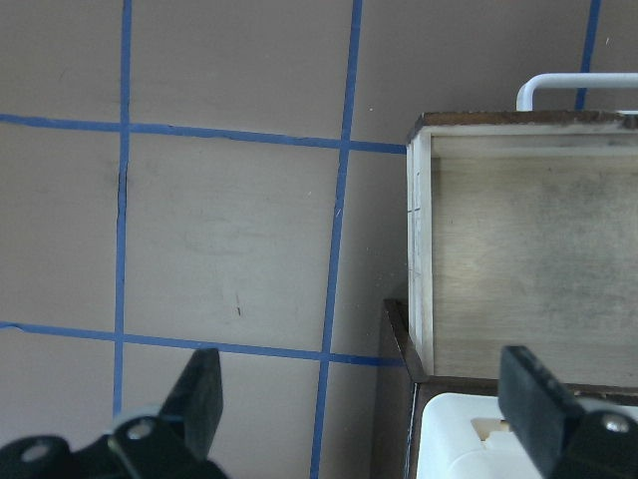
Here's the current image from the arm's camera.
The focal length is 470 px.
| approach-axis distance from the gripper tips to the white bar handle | 22.1 cm |
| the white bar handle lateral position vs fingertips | 15.0 cm right |
